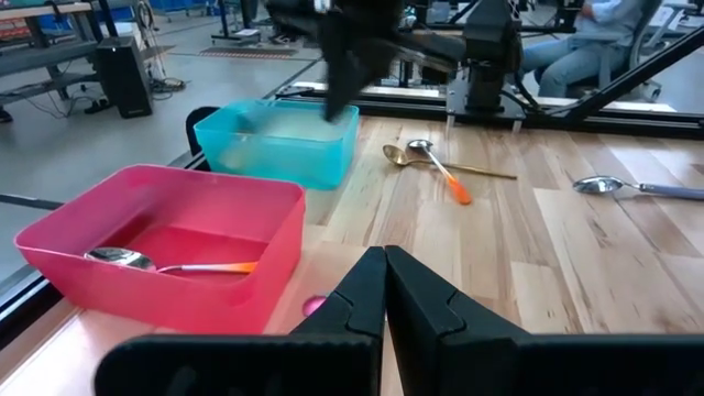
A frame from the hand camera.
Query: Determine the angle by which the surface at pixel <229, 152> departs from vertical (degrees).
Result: 2
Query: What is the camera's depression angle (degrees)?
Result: 33
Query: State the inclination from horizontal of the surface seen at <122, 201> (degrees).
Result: 89
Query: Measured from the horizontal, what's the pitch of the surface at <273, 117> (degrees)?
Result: 66
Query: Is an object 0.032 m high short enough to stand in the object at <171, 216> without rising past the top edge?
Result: Yes
